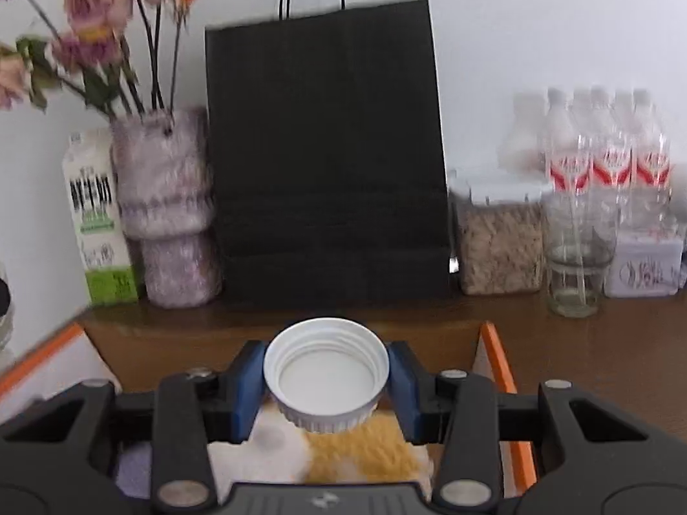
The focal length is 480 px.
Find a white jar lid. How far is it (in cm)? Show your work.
Position in the image: (326, 369)
Edge pixels: (271, 393), (388, 354)
Span in pixels = sqrt((388 - 271)**2 + (393 - 354)**2) = 123 px
Physical span ~ 3.4 cm
Depth = focal length * physical span / span in pixels = 480 * 3.4 / 123 = 13.3 cm
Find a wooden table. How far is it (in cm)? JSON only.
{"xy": [649, 385], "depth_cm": 30.8}
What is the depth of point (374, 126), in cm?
48.2
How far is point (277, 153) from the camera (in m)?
0.511
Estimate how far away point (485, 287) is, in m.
0.517
